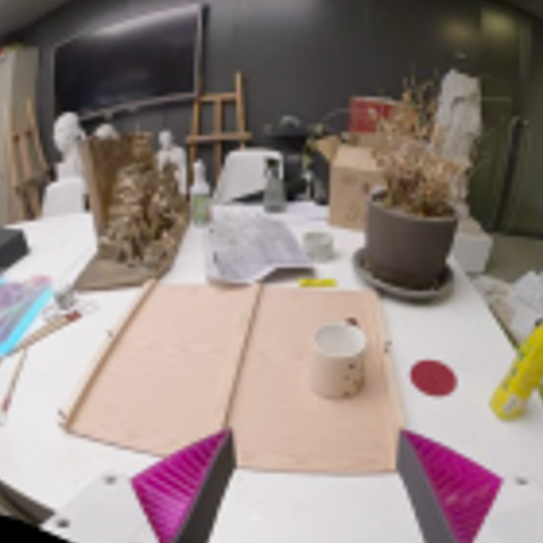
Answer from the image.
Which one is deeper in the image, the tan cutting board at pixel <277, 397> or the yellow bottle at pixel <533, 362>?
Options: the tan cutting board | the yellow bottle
the tan cutting board

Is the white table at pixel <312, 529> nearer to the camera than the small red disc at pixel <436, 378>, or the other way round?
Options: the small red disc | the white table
the white table

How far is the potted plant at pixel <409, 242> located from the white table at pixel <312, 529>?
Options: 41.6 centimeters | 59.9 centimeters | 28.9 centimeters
59.9 centimeters

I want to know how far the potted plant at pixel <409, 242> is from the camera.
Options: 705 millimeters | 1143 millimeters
705 millimeters

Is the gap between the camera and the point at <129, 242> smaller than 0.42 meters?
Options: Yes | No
No

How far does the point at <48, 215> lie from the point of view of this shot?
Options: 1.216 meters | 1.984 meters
1.984 meters

